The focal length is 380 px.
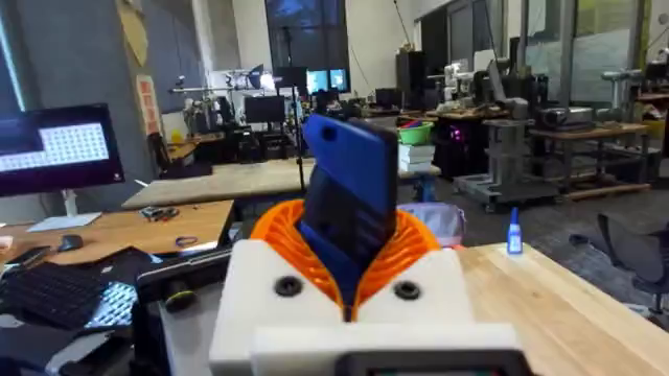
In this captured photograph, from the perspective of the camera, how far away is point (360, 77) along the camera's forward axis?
6593 mm

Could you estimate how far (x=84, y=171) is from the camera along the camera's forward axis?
1548 millimetres

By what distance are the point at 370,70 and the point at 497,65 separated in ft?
9.77

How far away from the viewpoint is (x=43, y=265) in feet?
2.99

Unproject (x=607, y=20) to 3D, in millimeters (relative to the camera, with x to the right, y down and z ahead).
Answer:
(2973, -1798, 4220)

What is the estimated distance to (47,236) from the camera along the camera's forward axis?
4.619 ft

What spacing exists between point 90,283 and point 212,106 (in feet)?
14.09

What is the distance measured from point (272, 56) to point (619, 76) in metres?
4.54

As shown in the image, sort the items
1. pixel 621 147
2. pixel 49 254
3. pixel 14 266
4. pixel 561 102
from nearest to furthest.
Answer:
pixel 14 266, pixel 49 254, pixel 621 147, pixel 561 102

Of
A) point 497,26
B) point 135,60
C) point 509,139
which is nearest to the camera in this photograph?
point 135,60

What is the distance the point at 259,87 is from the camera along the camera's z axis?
5.29 meters

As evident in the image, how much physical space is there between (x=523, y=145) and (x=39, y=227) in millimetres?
3495

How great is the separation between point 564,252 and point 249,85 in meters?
4.29

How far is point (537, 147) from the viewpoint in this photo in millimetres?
3871

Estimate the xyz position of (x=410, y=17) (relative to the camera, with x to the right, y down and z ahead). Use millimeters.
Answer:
(1266, -2943, 6790)

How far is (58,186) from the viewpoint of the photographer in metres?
1.53

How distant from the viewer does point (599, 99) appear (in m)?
4.35

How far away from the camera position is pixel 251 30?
5.96 metres

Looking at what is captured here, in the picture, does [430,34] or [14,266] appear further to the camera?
[430,34]

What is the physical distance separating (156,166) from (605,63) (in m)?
4.78

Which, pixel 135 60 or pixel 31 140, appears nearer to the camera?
pixel 31 140

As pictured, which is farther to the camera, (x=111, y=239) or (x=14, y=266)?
(x=111, y=239)

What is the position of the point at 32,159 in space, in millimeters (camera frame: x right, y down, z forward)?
(-1205, -92, 1503)
